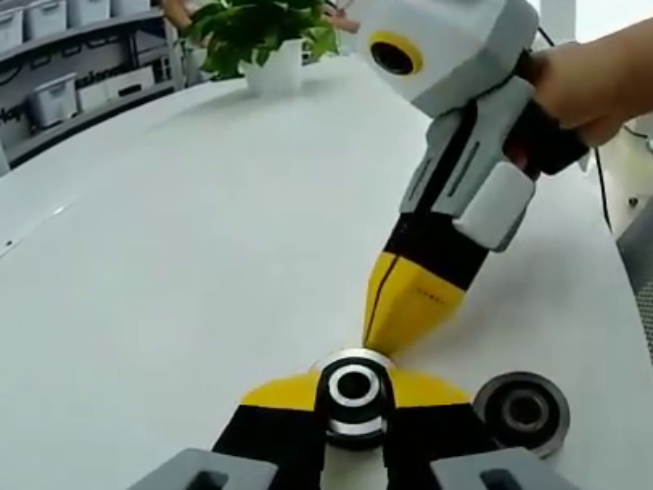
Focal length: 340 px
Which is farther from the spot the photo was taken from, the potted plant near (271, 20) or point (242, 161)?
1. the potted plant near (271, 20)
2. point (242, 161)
1
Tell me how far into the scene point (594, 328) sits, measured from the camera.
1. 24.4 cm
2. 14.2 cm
2
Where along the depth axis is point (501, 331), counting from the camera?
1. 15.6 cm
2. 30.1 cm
1
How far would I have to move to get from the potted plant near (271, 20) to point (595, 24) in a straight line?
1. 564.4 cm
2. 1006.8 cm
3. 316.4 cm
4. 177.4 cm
1
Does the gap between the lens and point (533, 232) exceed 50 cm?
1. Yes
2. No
2
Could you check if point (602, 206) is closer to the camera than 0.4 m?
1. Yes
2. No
1
